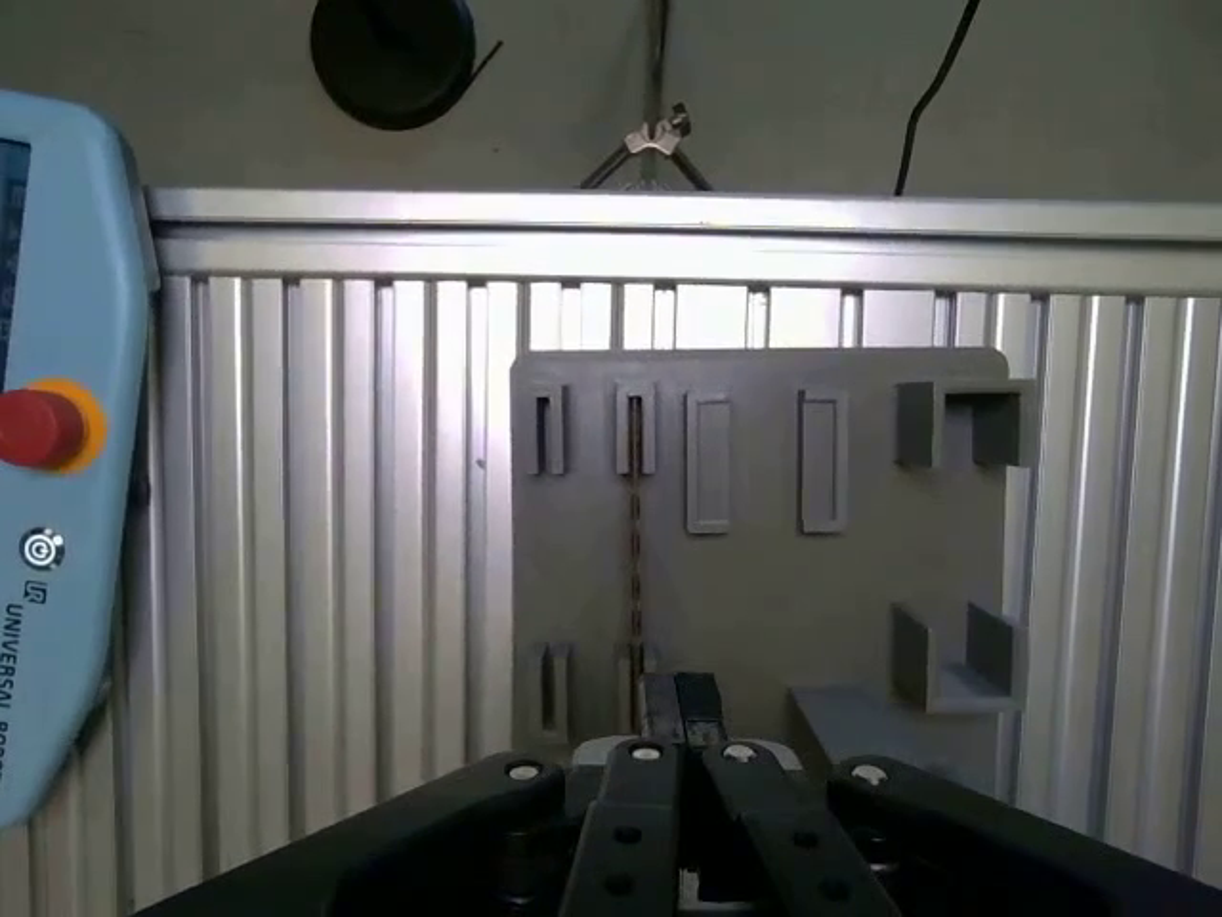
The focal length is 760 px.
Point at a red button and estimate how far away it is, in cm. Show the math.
Pixel: (41, 421)
Edges: (42, 392), (42, 469)
Size in the image = 469 - 392 = 77 px
Physical size ~ 2.8 cm
Depth = focal length * physical size / size in the image = 760 * 2.8 / 77 = 27.6 cm
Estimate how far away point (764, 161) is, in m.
1.08
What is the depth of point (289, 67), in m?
1.10
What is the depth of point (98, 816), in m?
0.34
